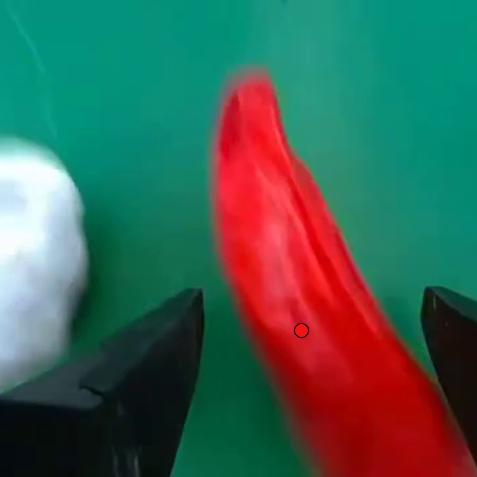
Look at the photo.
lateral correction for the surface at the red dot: Left 2 mm
